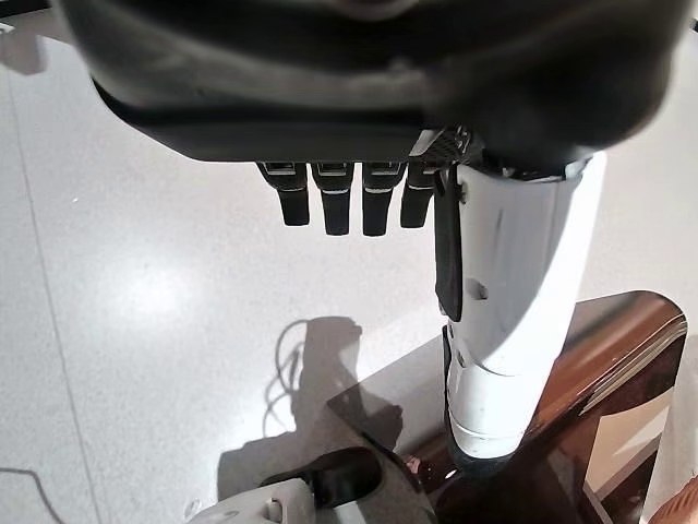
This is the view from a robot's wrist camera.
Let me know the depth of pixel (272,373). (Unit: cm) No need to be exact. around 51 centimeters
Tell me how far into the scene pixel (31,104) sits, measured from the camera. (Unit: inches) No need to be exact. around 25 inches
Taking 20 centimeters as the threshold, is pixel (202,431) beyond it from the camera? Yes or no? yes
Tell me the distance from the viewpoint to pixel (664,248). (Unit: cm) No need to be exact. around 61 centimeters
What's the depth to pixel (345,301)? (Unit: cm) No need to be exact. around 56 centimeters
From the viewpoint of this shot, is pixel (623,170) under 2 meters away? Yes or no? yes
